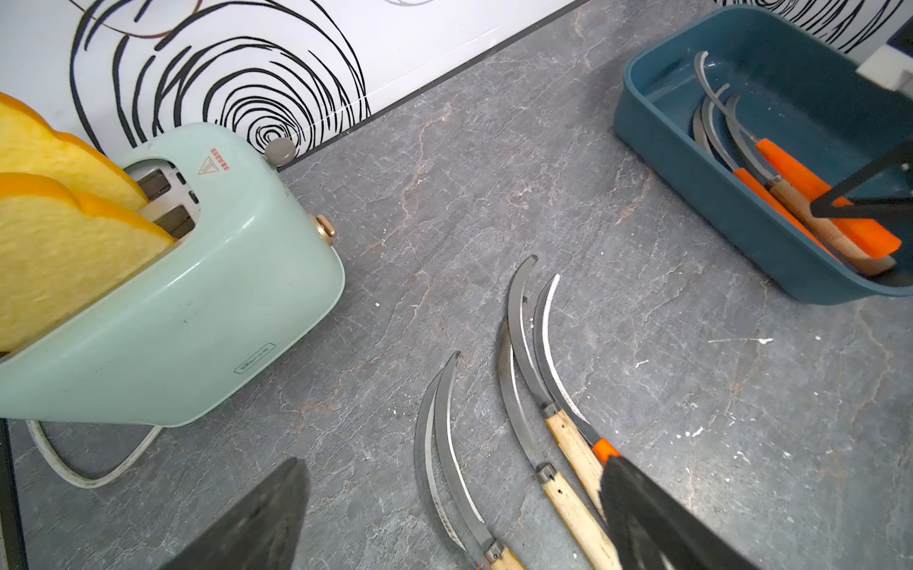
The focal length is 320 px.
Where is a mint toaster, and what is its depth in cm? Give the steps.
Position in the image: (198, 296)
Edges: (116, 423), (266, 160)
Apparent span = √((266 − 116)² + (423 − 160)²) = 303 px
True span ≈ 22.6 cm
Distance from the camera = focal length × true span / apparent span = 320 × 22.6 / 303 = 23.9 cm
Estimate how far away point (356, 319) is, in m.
0.358
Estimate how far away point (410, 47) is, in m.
0.469
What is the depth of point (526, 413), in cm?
31.6
